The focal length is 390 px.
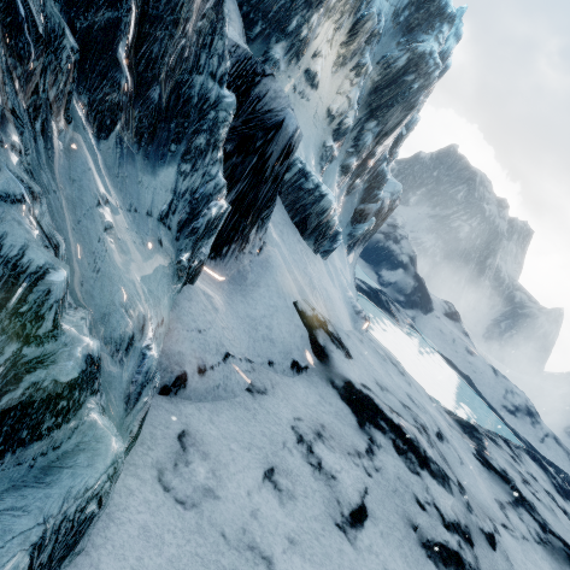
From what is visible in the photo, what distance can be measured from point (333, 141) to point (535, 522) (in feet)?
46.4

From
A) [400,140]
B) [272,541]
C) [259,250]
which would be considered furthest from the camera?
[400,140]

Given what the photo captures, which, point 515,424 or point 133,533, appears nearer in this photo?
point 133,533

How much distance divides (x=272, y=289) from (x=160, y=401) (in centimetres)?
440

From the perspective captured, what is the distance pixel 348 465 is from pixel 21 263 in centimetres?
551

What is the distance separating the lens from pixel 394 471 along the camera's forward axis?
690 cm

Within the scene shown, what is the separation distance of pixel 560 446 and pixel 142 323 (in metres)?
49.1

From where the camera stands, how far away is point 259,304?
24.8 feet

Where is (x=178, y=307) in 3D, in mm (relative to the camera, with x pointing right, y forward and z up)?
(-1375, 4847, -308)

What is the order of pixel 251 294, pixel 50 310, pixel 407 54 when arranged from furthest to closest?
pixel 407 54 > pixel 251 294 > pixel 50 310

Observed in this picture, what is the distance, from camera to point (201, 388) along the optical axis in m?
4.76

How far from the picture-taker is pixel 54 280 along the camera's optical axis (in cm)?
208

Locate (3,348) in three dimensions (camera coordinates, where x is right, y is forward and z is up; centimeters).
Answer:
(-152, 192, -34)

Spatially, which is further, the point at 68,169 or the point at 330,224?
the point at 330,224

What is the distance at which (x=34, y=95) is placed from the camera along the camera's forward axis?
243 cm

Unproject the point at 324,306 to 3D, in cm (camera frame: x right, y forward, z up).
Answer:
(116, 1181, -71)

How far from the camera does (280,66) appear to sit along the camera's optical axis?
12823 mm

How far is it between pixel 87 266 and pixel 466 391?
3667 centimetres

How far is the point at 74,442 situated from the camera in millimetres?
2183

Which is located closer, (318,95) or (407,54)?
(318,95)

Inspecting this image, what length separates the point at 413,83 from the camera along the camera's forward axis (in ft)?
54.9

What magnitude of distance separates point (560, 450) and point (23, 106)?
5009cm

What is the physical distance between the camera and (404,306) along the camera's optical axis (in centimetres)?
4421
